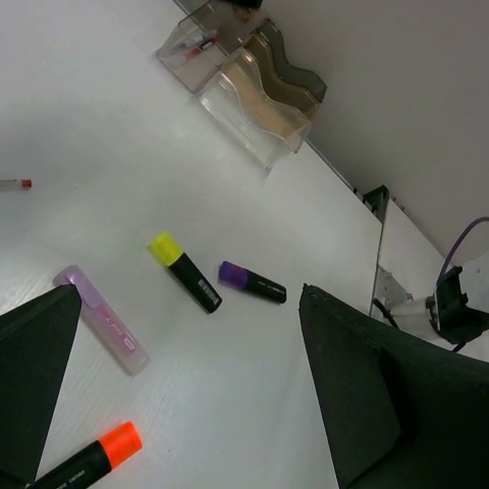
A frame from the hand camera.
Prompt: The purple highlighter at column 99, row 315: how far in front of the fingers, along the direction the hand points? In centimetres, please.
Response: 10.5

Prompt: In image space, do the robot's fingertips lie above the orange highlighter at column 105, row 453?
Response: yes

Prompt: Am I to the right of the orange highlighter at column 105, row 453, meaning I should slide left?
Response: yes

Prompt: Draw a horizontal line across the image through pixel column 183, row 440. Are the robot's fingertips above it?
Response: yes

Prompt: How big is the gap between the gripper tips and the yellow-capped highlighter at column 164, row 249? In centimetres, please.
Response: 28.9

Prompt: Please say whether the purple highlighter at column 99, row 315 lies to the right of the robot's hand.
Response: no

